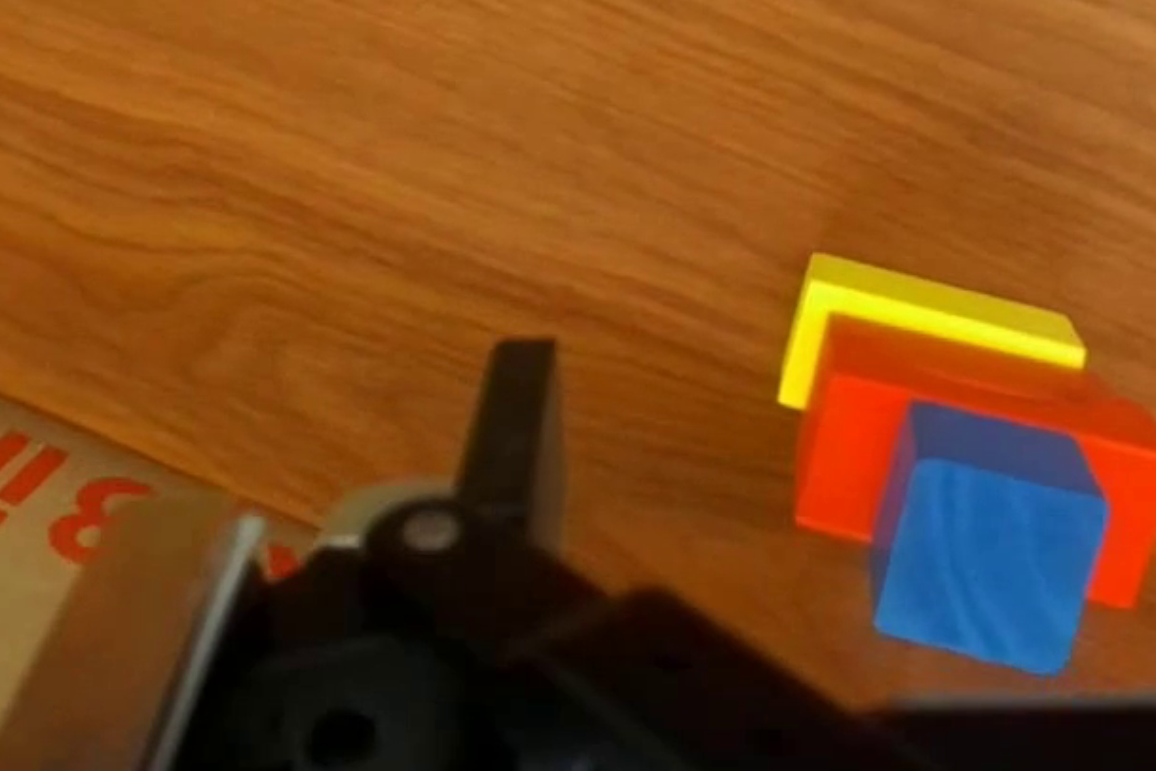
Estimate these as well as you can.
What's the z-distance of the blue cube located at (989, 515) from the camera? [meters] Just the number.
0.209
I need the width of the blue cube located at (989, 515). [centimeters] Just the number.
3.3
